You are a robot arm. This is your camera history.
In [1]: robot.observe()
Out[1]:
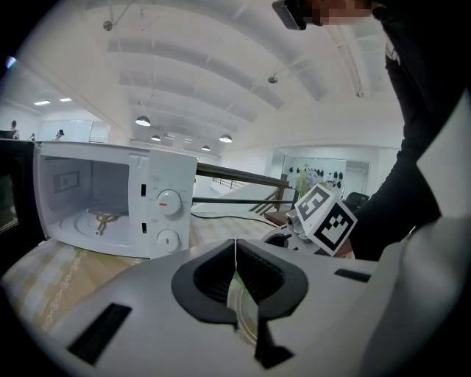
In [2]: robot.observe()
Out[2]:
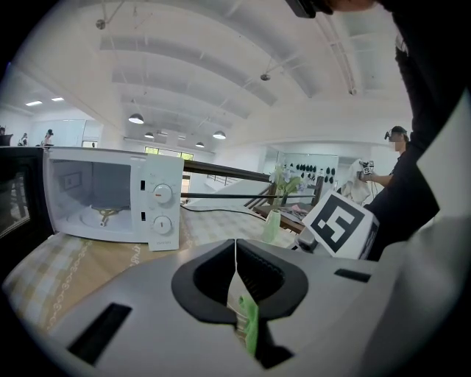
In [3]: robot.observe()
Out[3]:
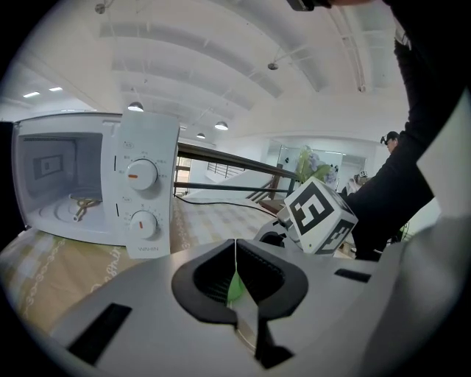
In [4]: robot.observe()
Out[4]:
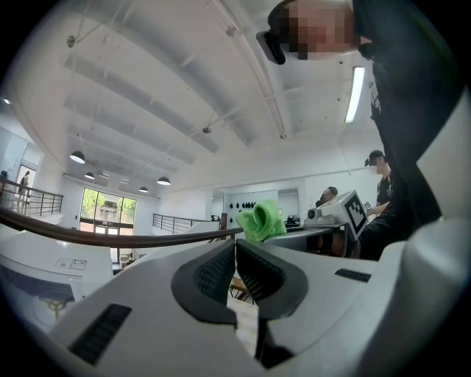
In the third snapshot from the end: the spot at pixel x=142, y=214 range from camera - 0.23 m.
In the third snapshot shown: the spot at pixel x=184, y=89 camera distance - 2.94 m.
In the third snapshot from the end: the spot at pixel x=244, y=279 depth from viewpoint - 0.09 m.
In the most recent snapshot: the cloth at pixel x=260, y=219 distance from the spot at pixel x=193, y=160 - 4.96 m.
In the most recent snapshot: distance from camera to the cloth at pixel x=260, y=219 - 0.16 m.
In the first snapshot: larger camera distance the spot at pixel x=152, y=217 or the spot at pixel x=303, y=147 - The spot at pixel x=303, y=147.
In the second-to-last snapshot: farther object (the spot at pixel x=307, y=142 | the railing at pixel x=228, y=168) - The railing at pixel x=228, y=168.
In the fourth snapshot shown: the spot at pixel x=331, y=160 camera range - 2.33 m.
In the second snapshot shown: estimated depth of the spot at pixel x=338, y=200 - 0.10 m.
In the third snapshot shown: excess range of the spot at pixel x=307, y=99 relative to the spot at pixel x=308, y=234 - 2.18 m.
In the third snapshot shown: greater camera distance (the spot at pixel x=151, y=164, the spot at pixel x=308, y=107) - The spot at pixel x=308, y=107.
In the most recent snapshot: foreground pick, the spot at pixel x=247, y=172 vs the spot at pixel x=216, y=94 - The spot at pixel x=216, y=94.
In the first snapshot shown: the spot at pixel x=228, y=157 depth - 5.77 m.
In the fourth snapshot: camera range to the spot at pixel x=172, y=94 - 1.90 m.
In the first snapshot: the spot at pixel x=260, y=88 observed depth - 2.52 m.
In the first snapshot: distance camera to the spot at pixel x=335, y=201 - 0.11 m.
